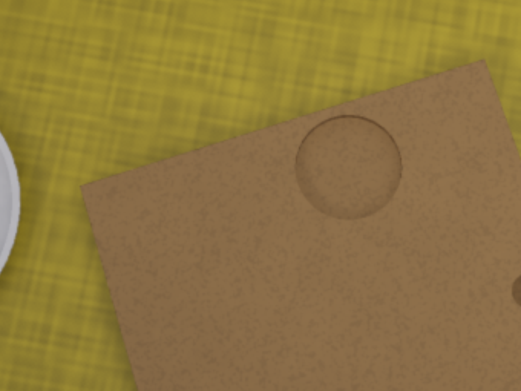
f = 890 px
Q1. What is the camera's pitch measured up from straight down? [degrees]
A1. 11 deg

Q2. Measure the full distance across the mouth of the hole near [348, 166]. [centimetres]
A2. 5.4cm

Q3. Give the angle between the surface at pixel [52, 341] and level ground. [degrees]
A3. 0 deg

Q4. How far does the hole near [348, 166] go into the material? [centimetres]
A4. 0.5cm

